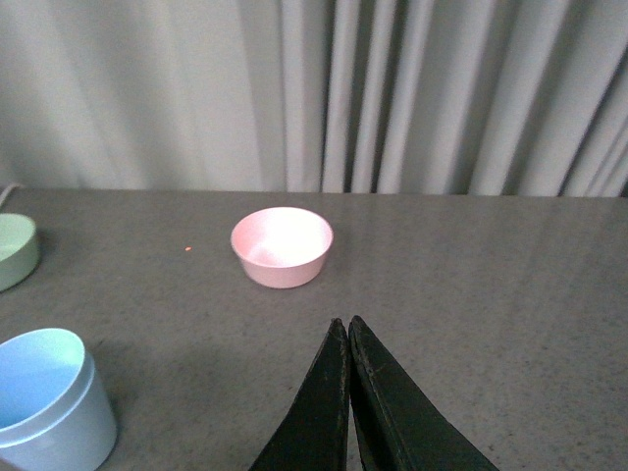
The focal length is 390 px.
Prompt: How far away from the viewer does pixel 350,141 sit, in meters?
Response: Roughly 0.601 m

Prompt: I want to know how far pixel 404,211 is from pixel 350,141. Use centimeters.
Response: Roughly 13.6 cm

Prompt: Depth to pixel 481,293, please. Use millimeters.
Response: Roughly 457 mm

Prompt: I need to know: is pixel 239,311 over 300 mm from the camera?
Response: Yes

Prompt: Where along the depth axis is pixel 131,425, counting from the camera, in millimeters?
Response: Roughly 322 mm

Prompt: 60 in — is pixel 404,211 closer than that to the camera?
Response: Yes

